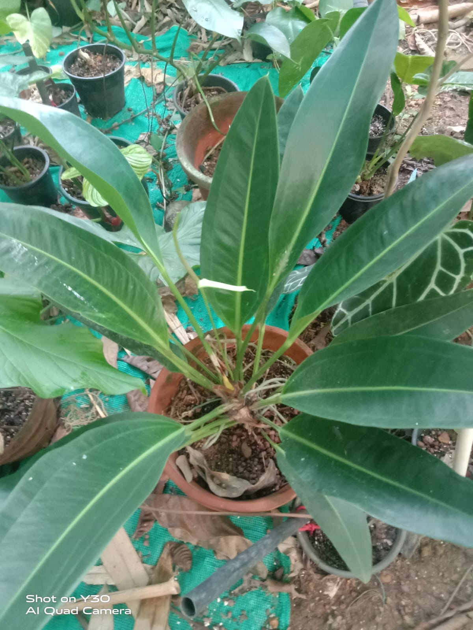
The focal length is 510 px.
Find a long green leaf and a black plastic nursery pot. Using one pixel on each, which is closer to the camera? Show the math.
Long green leaf: at (242, 207), depth ≈ 54.7 cm
Black plastic nursery pot: at (349, 573), depth ≈ 72.8 cm
Comparison: 54.7 < 72.8
Closer to the camera: long green leaf
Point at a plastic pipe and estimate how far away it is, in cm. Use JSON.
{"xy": [236, 568], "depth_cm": 63.9}
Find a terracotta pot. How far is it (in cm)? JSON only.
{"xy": [167, 395], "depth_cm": 75.5}
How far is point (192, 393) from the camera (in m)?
0.778
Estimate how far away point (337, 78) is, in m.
0.515
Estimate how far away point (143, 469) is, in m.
0.489
